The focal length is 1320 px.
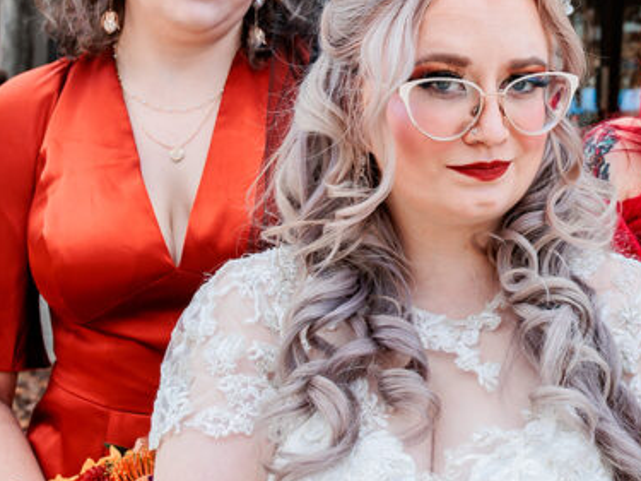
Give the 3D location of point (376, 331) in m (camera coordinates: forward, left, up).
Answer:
(1.75, -0.08, -0.12)

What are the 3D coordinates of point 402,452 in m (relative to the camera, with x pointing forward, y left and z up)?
(1.70, -0.11, -0.27)

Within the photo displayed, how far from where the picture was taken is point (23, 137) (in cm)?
234

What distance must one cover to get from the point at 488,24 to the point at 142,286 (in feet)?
2.82

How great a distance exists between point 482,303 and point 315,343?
253 millimetres

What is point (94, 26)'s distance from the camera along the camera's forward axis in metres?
2.43

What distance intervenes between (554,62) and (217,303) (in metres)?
0.56

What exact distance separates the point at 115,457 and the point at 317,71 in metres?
0.66

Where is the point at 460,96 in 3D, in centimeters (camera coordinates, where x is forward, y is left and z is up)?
(167, -18, 18)

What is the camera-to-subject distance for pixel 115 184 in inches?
90.3

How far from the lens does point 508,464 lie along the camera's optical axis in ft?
5.51

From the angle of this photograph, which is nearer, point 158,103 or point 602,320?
point 602,320

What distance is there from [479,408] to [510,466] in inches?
3.8

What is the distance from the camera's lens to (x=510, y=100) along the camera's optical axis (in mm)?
1674

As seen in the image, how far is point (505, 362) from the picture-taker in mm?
1768

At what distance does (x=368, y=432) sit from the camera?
171 cm

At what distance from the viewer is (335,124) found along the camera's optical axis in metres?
1.82

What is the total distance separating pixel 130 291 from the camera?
7.49 feet

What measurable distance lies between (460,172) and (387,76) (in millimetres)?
155

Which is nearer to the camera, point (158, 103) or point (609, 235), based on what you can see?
point (609, 235)
